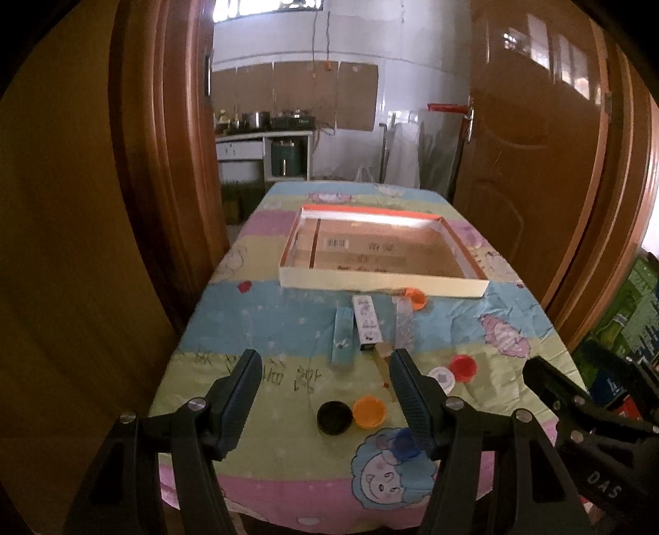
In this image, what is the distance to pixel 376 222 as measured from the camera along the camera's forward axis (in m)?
0.504

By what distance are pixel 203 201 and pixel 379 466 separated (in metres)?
0.379

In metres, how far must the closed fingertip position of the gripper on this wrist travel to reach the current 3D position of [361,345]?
0.136

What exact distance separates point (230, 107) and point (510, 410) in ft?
8.397

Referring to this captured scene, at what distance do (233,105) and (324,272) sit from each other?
229.6cm

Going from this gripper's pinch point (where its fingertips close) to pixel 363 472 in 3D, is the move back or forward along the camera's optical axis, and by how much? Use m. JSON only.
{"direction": "forward", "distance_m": 0.033}

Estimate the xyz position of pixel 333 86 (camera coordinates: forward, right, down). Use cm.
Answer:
(165.7, 5.7, -172.0)

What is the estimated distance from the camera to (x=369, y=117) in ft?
6.015

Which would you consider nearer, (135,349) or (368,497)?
(368,497)

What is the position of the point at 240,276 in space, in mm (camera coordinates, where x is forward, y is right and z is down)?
(350, -124, -16)

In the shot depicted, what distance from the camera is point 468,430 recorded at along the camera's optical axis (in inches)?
2.33

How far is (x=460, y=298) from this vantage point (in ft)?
1.081

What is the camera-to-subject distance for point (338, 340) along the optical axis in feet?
0.856

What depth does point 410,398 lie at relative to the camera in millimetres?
87

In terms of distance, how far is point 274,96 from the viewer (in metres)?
1.701

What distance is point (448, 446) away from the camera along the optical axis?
5.9 cm

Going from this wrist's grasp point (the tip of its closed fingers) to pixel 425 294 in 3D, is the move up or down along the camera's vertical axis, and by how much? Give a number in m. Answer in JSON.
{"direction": "up", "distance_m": 0.025}

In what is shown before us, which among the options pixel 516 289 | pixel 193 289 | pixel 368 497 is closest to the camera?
pixel 368 497

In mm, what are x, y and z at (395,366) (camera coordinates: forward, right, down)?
(109, 31, 36)

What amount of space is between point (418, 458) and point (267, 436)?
131 mm

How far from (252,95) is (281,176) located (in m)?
0.894

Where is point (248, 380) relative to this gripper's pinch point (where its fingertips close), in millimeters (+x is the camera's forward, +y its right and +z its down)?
(-34, -32, 4)

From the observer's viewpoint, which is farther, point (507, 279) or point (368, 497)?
point (507, 279)

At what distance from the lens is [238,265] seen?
0.370 meters

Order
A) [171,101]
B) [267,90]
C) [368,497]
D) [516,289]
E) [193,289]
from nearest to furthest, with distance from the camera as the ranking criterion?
[368,497], [171,101], [193,289], [516,289], [267,90]

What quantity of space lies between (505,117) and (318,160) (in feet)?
5.577

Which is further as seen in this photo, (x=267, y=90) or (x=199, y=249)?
(x=267, y=90)
